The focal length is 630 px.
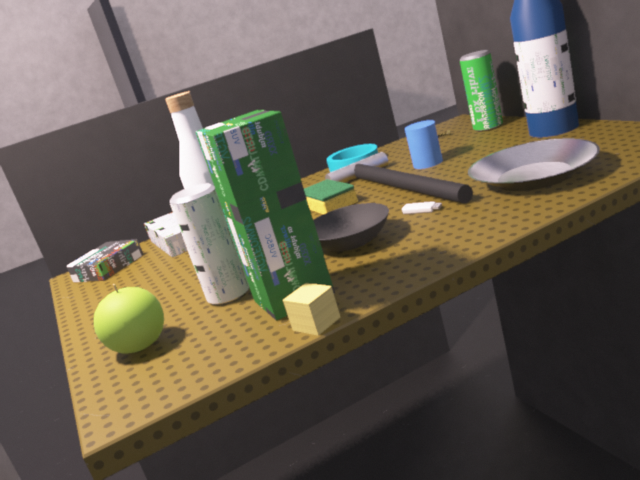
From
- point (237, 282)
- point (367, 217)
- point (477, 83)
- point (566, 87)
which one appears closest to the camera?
point (237, 282)

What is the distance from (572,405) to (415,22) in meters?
3.923

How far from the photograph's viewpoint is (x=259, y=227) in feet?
2.043

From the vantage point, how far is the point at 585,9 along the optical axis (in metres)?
0.941

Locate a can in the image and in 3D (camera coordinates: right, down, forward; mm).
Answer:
(481, 90), at (280, -260, 1096)

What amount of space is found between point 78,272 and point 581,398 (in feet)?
3.360

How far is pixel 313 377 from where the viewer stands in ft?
5.379

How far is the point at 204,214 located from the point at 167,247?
0.284 meters

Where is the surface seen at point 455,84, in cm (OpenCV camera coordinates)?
(27.6, -31.7, 128.5)

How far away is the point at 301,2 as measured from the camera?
438.9 centimetres

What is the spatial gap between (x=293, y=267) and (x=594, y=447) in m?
1.004

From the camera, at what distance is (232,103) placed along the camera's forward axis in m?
1.404

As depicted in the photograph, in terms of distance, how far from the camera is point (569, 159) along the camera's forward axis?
84.2 centimetres

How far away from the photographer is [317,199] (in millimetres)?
933

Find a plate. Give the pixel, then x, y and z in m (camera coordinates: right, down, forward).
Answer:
(534, 164), at (0.296, -0.104, 0.873)

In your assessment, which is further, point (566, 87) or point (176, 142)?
point (176, 142)

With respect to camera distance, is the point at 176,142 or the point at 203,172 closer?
the point at 203,172

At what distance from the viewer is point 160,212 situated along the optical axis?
138.4 cm

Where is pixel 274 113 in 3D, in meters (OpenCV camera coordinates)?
(-0.044, -0.121, 0.606)
